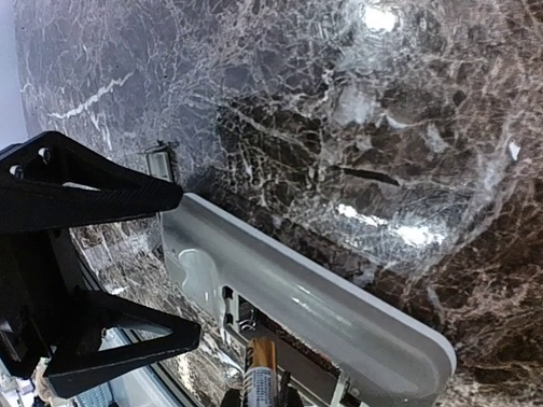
1. Work out which of pixel (81,167) and the copper-and-black battery at (259,404) is closer to the camera.
the copper-and-black battery at (259,404)
2. How far is pixel (431,84) from me, looking through this camera?
approximately 0.077 meters
3. Tell me the distance between the camera and pixel (25,263).
approximately 0.138 meters
4. Give me the direct distance from pixel (500,201) to the copper-and-black battery at (259,404).
approximately 0.077 meters
5. How far does the camera sit from pixel (489,54)?
approximately 0.065 meters
